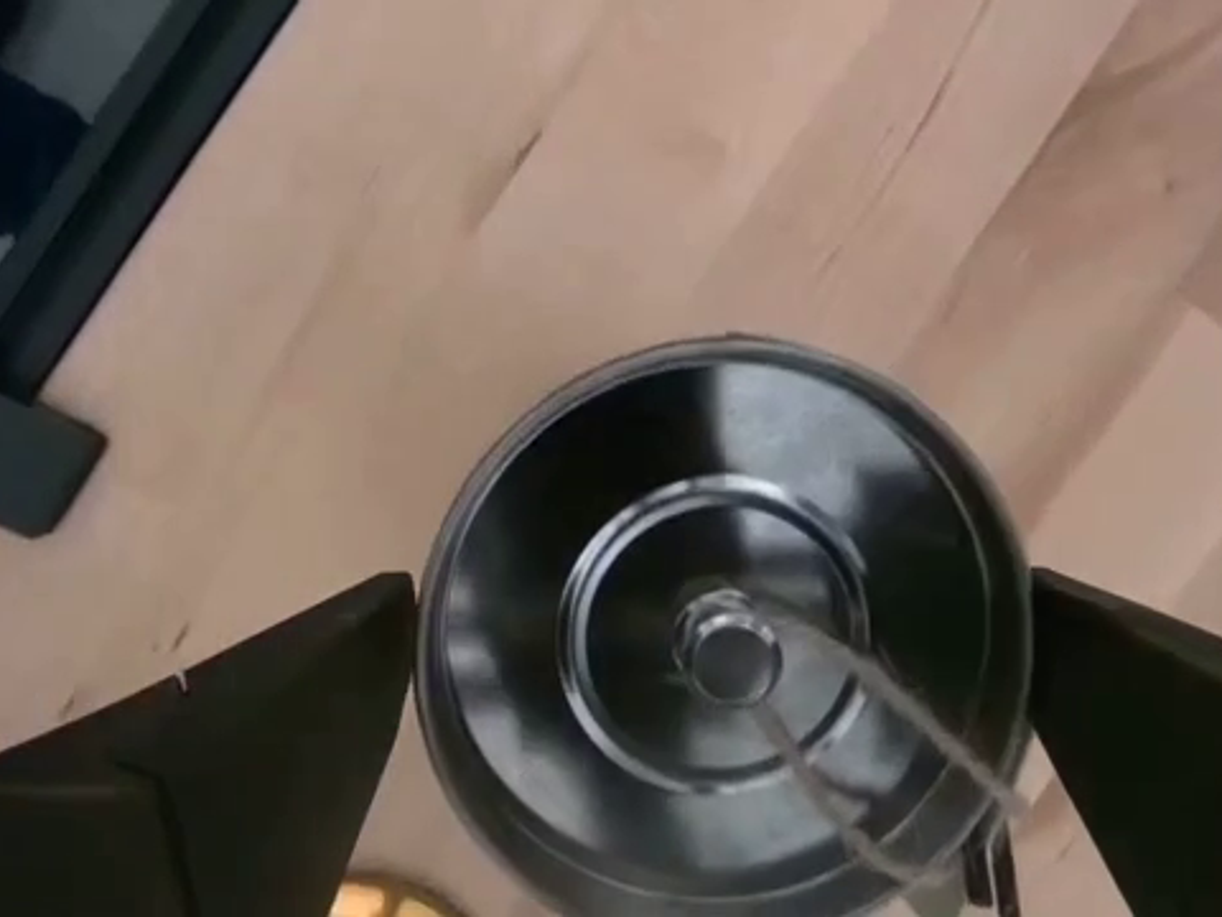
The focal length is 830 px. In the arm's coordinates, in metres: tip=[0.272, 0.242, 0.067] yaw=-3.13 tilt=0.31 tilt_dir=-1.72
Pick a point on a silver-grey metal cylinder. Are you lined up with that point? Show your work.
Silver-grey metal cylinder: at (719, 648)
Where the gripper would land: (717, 604)
Error right in the picture ≈ -0.001 m
Error up in the picture ≈ -0.002 m
Picture right, in the arm's axes = (cos(yaw), sin(yaw)) = (cos(-3.13), sin(-3.13)) = (-1.000, -0.012)
Picture up, in the arm's axes = (-sin(yaw), cos(yaw)) = (0.012, -1.000)
Move = error right × picture right + error up × picture up = -0.001 × (-1.000, -0.012) + (-0.002) × (0.012, -1.000) = (0.001, 0.002) m
New position = tip + move = (0.272, 0.242) + (0.001, 0.002) = (0.273, 0.244) m
Length of the move = √(0.001² + 0.002²) = 0.002 m
Lined up (within 0.02 m)? 0.002 < 0.02, so yes
